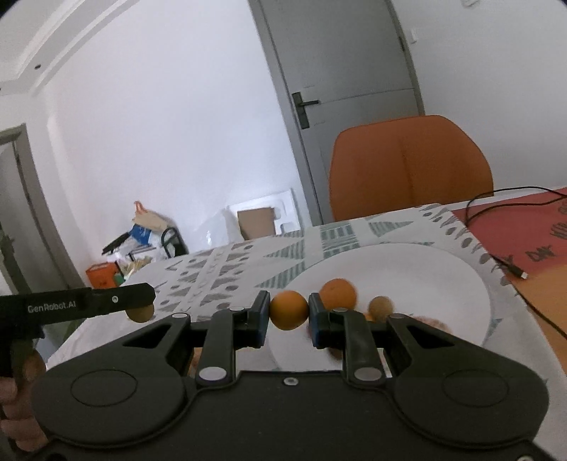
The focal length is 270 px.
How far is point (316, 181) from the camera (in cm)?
165.5
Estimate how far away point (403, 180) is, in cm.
68.2
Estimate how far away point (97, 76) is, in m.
1.44
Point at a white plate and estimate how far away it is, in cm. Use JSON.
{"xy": [426, 281], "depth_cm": 24.9}
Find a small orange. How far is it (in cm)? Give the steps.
Location: (288, 306)
Endpoints: (277, 294), (298, 326)
Size in pixels = sqrt((298 - 277)^2 + (326 - 294)^2) = 38 px
True size ≈ 1.8 cm
Depth = focal length * true size / size in pixels = 270 * 1.8 / 38 = 12.8 cm
